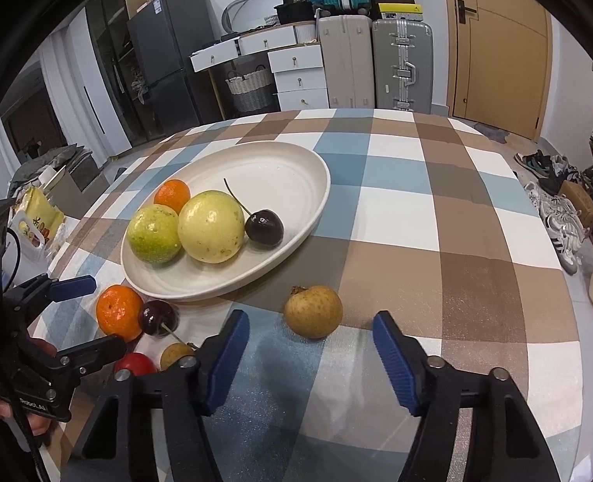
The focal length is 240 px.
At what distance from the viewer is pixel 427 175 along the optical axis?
0.228 metres

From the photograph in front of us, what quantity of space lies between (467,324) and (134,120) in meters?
3.741

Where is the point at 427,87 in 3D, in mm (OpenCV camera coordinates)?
(1095, -1353, 1513)

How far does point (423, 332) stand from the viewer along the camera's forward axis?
0.124m

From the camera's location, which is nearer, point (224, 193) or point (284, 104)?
point (224, 193)

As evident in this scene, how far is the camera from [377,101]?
1.812m

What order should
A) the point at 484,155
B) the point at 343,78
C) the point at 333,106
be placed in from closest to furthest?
the point at 484,155
the point at 343,78
the point at 333,106

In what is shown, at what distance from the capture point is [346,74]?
172.4 cm

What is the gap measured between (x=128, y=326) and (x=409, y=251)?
0.733ft

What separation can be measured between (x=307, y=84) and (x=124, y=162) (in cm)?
256.0

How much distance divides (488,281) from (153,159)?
1.972ft

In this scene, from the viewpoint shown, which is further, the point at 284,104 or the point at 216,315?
the point at 284,104

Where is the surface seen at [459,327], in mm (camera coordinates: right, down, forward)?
(103, 54, 119)

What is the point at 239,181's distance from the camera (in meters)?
0.268

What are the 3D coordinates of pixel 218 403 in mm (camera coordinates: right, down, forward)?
(-28, 54, 65)

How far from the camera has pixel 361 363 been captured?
0.121 m

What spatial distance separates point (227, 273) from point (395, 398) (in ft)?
0.484

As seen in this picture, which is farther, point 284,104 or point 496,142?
point 284,104

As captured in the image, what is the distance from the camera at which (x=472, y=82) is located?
4.721 ft

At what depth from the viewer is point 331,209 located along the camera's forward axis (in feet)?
0.698

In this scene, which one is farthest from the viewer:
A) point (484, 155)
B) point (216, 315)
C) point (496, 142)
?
point (496, 142)

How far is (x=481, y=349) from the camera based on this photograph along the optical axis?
0.340 ft

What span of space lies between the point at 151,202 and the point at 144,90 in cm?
296.5
